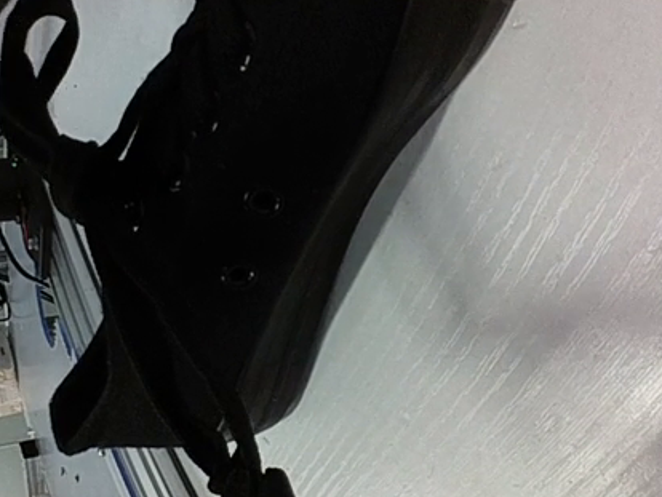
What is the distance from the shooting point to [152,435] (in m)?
0.159

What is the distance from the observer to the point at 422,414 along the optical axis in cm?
13.9

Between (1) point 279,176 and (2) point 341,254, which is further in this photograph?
(2) point 341,254

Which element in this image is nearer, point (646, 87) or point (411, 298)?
point (646, 87)

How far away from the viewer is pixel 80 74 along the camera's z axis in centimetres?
35.4

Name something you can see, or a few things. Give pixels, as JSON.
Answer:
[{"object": "lace", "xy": [247, 448]}]

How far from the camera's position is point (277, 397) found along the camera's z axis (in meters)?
0.171

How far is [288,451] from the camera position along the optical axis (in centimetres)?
19.1

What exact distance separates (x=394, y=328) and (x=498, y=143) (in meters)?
0.056

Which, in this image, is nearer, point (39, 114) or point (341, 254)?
point (39, 114)

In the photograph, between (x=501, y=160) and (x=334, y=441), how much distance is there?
0.337 feet

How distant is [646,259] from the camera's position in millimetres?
91

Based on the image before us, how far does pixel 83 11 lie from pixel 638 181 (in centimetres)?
38.1

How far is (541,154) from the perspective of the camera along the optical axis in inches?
4.16

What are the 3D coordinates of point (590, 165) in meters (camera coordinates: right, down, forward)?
(0.050, -0.015, 0.097)

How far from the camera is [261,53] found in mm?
97

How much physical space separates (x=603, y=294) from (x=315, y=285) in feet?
0.255

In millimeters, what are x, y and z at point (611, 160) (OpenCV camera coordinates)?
(53, -15, 94)
